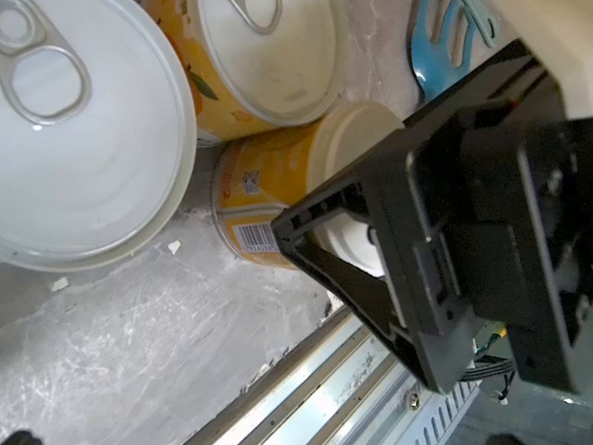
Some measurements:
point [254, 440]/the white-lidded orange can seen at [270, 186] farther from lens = point [254, 440]
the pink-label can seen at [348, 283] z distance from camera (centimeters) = not in this picture
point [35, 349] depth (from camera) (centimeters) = 16
